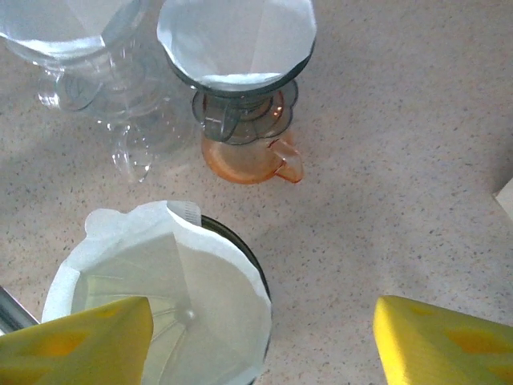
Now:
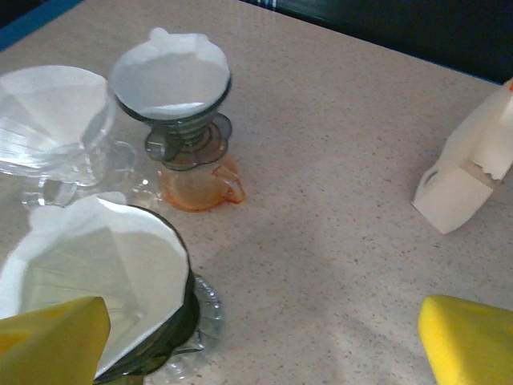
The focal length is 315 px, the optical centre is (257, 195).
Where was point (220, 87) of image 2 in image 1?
[302, 51]
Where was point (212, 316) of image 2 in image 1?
hidden
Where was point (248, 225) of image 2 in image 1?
[300, 204]
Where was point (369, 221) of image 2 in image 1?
[440, 213]
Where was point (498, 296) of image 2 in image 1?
out of view
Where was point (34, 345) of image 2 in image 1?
on the gripper
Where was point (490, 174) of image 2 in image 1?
out of view
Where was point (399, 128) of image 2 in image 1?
[492, 97]
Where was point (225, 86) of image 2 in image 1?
[309, 51]
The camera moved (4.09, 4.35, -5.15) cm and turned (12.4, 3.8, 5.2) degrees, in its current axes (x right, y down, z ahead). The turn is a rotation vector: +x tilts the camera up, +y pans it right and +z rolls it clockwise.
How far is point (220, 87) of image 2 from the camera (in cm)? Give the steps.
Same point in image 1: (302, 51)
Lens distortion: small
Corrected for the turn = (302, 51) rotated by (-12.4, -3.8, -5.2) degrees = (269, 125)
Parallax in x = 269 - 220 = 49 px
Pixels from centre = 269 - 257 = 12 px
Depth = (focal length × move right - pixels from centre × move ahead) / parallax = (315 × 4.09 - 12 × (-5.15)) / 49 = (1288.35 - (-61.8)) / 49 = 1350.15 / 49 = 27.6 cm
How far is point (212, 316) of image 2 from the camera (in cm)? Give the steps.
Same point in image 1: hidden, so can't triangulate
Depth by eye ≈ 33.6 cm
